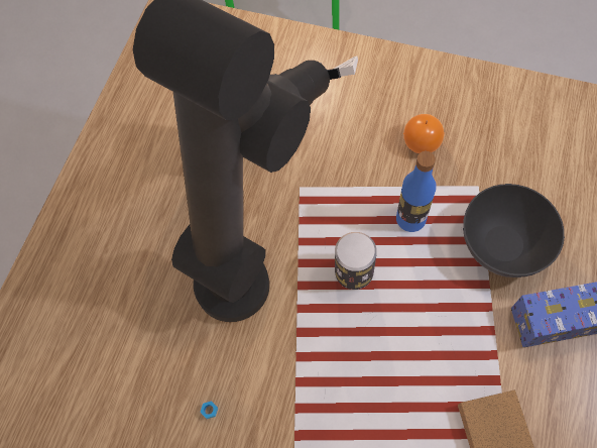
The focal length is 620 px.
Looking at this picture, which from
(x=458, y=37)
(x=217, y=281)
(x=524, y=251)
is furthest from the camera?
(x=458, y=37)

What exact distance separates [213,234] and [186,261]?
11.9 cm

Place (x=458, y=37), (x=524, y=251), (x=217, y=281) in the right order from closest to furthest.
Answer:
(x=217, y=281) → (x=524, y=251) → (x=458, y=37)

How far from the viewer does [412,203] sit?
1.10 metres

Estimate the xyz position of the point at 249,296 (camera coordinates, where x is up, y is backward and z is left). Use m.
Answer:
(-0.131, -1.142, 0.089)

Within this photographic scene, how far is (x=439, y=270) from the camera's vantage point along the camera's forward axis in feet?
3.85

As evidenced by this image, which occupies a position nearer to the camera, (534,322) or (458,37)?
(534,322)

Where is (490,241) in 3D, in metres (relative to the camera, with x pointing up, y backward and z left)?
(-0.034, -1.188, -0.373)

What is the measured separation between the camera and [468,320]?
3.710 ft

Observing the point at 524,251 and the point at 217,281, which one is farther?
the point at 524,251

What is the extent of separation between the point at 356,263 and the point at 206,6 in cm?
53.5

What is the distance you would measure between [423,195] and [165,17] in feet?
1.86

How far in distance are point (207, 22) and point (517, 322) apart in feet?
2.54

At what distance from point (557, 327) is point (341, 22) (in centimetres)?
191.9

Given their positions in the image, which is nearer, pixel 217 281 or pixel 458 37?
pixel 217 281

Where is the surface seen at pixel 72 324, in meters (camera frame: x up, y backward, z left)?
(-0.185, -1.178, 0.416)

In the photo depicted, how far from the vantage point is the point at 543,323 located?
3.425 feet

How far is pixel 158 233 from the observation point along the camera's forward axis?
48.99 inches

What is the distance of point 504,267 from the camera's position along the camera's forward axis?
115.8 centimetres

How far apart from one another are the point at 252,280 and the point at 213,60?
0.50 m

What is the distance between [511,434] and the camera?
3.326ft

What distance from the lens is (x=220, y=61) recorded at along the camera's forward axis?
645 mm

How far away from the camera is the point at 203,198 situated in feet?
2.81
